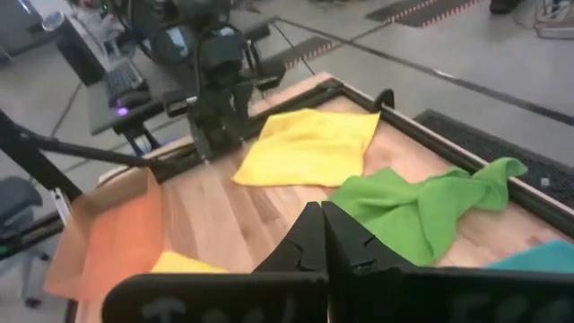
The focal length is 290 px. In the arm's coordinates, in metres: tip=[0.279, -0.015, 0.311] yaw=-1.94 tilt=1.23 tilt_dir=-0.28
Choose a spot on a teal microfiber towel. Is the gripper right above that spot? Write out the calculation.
Teal microfiber towel: pixel (549, 258)
Spot straight below the gripper: below the picture
Error right in the picture ≈ 0.257 m
Error up in the picture ≈ 0.133 m
Picture right, in the arm's axes = (cos(yaw), sin(yaw)) = (cos(-1.94), sin(-1.94)) = (-0.361, -0.933)
Picture up, in the arm's axes = (-sin(yaw), cos(yaw)) = (0.933, -0.361)
Move = error right × picture right + error up × picture up = 0.257 × (-0.361, -0.933) + 0.133 × (0.933, -0.361) = (0.031, -0.288) m
Goal = tip + move = (0.279, -0.015) + (0.031, -0.288) = (0.310, -0.303) m
Distance to move = √(0.031² + (-0.288)²) = 0.290 m
Lined up (within 0.02 m)? 0.290 ≥ 0.02, so no
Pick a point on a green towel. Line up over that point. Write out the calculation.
Green towel: pixel (409, 213)
Spot straight below the gripper: below the picture
Error right in the picture ≈ 0.109 m
Error up in the picture ≈ 0.223 m
Picture right, in the arm's axes = (cos(yaw), sin(yaw)) = (cos(-1.94), sin(-1.94)) = (-0.361, -0.933)
Picture up, in the arm's axes = (-sin(yaw), cos(yaw)) = (0.933, -0.361)
Move = error right × picture right + error up × picture up = 0.109 × (-0.361, -0.933) + 0.223 × (0.933, -0.361) = (0.169, -0.182) m
Goal = tip + move = (0.279, -0.015) + (0.169, -0.182) = (0.448, -0.197) m
Distance to move = √(0.169² + (-0.182)²) = 0.248 m
Lined up to begin with (within 0.02 m)? 0.248 ≥ 0.02, so no
